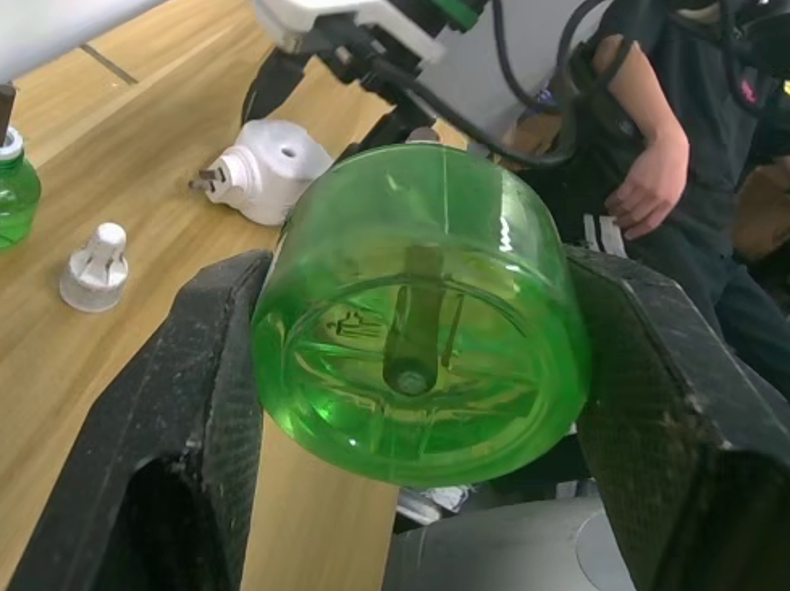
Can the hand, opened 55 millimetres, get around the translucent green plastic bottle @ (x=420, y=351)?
yes
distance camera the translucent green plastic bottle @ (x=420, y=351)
81 millimetres
